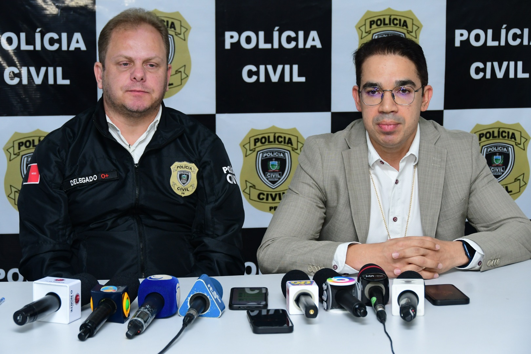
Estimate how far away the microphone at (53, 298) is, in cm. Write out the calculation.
Edge pixels: (13, 314), (89, 294)
Actual span across the view ≈ 14.9 cm
Span in pixels = √((89 − 13)² + (314 − 294)²) = 79 px
Focal length ≈ 1430 px
Distance = focal length × actual span ÷ span in pixels = 1430 × 14.9 ÷ 79 = 269.7 cm
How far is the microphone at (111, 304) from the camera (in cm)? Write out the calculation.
Edge pixels: (134, 274), (80, 340)
Actual span across the view ≈ 16.0 cm
Span in pixels = √((134 − 80)² + (340 − 274)²) = 85 px
Distance = focal length × actual span ÷ span in pixels = 1430 × 16.0 ÷ 85 = 269.2 cm
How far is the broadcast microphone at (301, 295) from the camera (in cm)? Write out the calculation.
Edge pixels: (299, 270), (299, 314)
Actual span across the view ≈ 8.5 cm
Span in pixels = 314 − 270 = 44 px
Distance = focal length × actual span ÷ span in pixels = 1430 × 8.5 ÷ 44 = 276.2 cm
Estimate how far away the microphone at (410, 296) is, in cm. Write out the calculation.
Edge pixels: (408, 270), (408, 321)
Actual span across the view ≈ 9.8 cm
Span in pixels = 321 − 270 = 51 px
Distance = focal length × actual span ÷ span in pixels = 1430 × 9.8 ÷ 51 = 274.8 cm
